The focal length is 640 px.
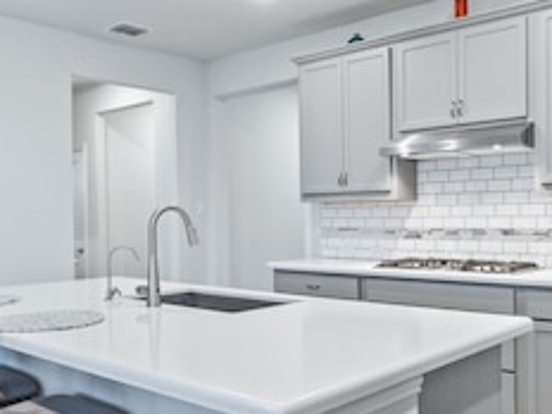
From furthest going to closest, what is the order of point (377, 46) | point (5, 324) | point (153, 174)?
1. point (153, 174)
2. point (377, 46)
3. point (5, 324)

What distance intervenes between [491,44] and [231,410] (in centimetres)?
297

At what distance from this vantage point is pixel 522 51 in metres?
3.44

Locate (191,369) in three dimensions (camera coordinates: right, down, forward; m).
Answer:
(-0.18, 0.36, 1.41)

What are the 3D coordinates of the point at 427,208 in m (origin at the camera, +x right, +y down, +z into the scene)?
(1.01, 0.01, 4.27)

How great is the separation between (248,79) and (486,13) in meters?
2.27

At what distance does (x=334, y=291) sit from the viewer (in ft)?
13.3

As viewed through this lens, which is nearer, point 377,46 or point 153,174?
point 377,46

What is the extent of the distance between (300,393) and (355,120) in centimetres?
321

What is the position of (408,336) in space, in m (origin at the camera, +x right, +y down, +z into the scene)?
(0.35, 0.34, 1.68)

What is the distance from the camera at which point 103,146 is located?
6414 mm

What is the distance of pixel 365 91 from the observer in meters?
4.18

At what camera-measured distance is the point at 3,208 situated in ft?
14.2

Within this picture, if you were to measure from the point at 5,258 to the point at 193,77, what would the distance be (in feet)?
7.45

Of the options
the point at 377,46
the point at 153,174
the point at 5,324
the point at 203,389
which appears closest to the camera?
the point at 203,389

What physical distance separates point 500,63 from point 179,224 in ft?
9.89

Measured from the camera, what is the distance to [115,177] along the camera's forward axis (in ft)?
20.6

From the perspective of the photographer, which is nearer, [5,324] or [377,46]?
[5,324]

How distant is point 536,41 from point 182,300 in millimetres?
2288

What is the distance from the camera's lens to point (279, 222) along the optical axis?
5.39m

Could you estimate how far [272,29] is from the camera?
483 centimetres

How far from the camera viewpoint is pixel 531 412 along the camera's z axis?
10.4ft
